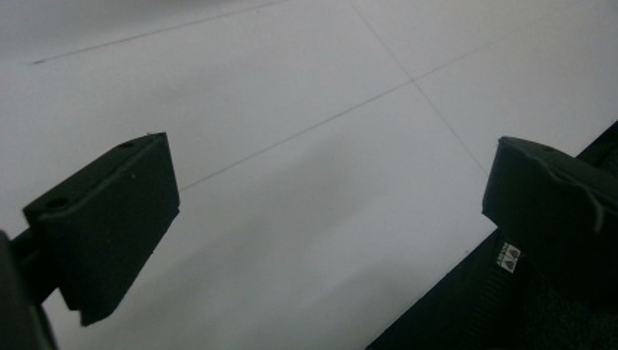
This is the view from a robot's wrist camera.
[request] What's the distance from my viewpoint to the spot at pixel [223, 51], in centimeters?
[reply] 19
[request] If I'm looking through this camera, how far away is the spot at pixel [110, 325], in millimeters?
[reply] 121
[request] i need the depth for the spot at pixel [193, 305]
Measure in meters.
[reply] 0.13
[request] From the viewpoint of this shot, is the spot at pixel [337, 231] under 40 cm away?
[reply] Yes
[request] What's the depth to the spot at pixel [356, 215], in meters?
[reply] 0.17
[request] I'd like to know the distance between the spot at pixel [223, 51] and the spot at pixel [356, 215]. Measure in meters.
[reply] 0.12
